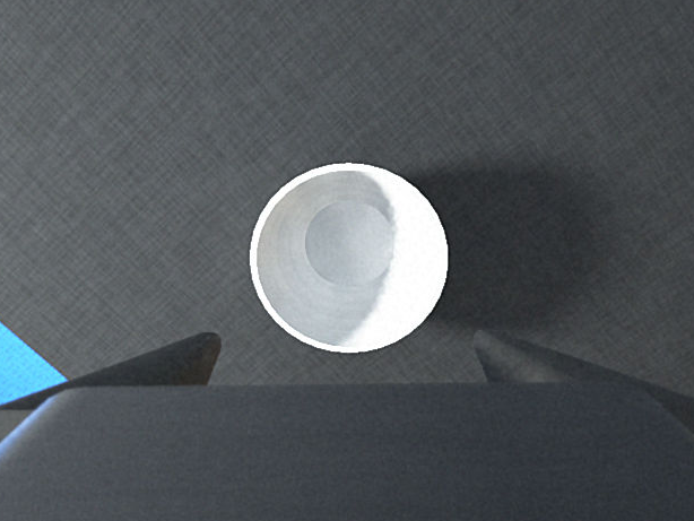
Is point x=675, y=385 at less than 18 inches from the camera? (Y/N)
Y
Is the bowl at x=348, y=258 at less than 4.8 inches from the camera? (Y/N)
N
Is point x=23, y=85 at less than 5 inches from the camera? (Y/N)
N
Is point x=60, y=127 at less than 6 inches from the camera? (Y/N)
N
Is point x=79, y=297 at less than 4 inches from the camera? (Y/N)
N
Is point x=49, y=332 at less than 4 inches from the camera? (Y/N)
N
